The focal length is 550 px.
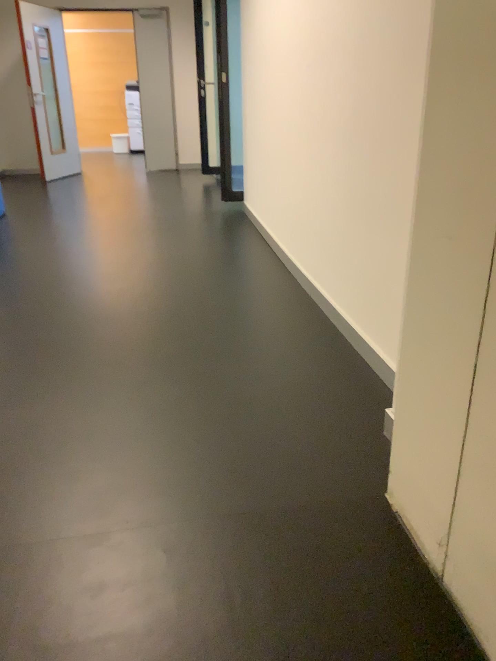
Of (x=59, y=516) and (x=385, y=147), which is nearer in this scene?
(x=59, y=516)

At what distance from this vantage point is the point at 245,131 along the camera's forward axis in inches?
173

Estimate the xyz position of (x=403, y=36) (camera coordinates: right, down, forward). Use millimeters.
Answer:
(443, -816, 1562)

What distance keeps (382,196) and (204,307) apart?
3.72ft

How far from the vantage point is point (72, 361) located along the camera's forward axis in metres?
2.16

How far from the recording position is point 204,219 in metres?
4.54

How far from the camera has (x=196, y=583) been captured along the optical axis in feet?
3.79

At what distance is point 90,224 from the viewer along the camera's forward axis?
4.47 meters

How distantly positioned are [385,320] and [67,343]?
131 cm

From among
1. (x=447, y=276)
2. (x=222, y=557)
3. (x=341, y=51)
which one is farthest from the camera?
(x=341, y=51)

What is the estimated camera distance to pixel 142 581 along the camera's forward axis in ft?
3.82

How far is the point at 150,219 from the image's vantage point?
4.59 meters

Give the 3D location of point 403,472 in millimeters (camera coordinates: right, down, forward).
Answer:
(364, 348, 1282)

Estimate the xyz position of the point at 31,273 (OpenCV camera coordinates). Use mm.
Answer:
(-1276, -293, 3248)

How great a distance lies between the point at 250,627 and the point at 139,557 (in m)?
0.30

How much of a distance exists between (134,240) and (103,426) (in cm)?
244

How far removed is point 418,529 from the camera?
48.1 inches

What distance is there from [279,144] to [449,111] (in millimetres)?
2443

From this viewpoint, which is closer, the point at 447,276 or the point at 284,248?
the point at 447,276

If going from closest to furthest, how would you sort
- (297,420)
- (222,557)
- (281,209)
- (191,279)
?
1. (222,557)
2. (297,420)
3. (191,279)
4. (281,209)

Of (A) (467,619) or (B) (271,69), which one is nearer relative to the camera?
(A) (467,619)

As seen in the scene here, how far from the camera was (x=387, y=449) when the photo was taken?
5.07ft

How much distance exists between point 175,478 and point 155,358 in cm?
76
